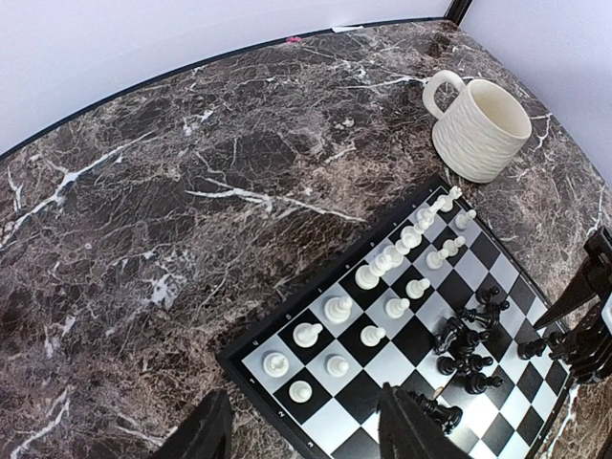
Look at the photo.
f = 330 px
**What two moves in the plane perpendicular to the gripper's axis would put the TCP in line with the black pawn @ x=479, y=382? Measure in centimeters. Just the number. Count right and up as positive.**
[15, -12]

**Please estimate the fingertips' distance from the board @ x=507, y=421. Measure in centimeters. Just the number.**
26

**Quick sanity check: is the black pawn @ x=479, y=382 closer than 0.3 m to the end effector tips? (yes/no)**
Yes.

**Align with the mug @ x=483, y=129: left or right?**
right

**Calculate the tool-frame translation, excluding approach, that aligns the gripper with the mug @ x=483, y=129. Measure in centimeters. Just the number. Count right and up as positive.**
[19, 6]

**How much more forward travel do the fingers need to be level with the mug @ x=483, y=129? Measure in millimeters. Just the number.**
245

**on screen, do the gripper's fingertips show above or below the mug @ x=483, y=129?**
Below.

